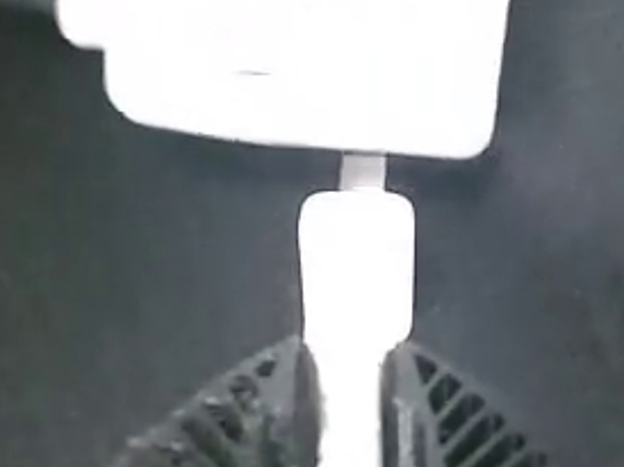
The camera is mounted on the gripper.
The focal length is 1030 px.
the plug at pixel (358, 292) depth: 0.13 meters
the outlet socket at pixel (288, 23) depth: 0.13 meters
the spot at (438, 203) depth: 0.15 meters
